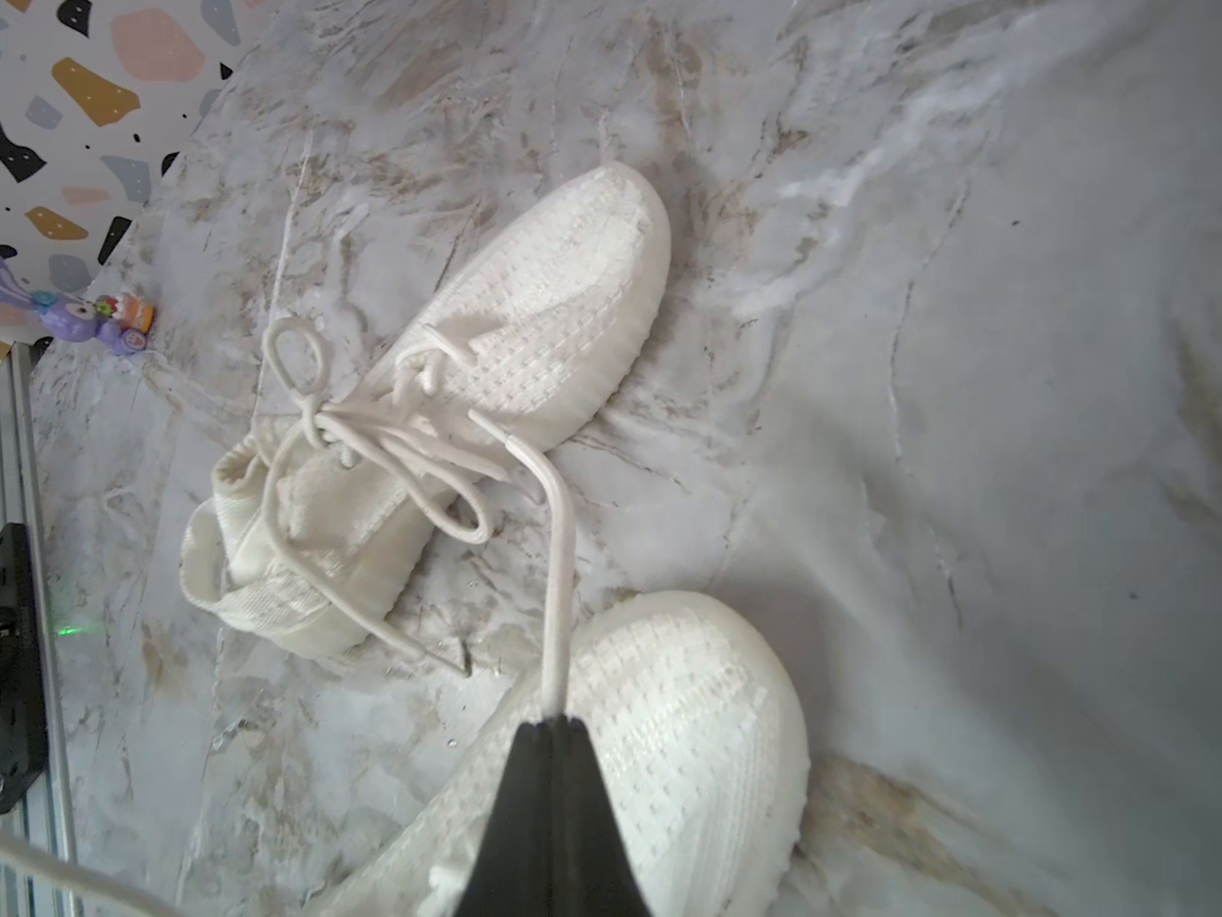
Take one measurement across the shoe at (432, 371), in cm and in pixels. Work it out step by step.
Physical size ≈ 19.7 cm
Edges: (260, 634), (550, 193)
Apparent size = sqrt((550 - 260)^2 + (634 - 193)^2) = 528 px
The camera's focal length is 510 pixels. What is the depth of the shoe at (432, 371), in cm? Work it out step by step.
Distance from the camera = focal length * physical size / apparent size = 510 * 19.7 / 528 = 19.0 cm
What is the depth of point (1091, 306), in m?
0.146
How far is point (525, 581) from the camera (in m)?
0.208
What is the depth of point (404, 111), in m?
0.312
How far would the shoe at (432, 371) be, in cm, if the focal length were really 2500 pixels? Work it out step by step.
Distance from the camera = focal length * physical size / apparent size = 2500 * 19.7 / 528 = 93.3 cm
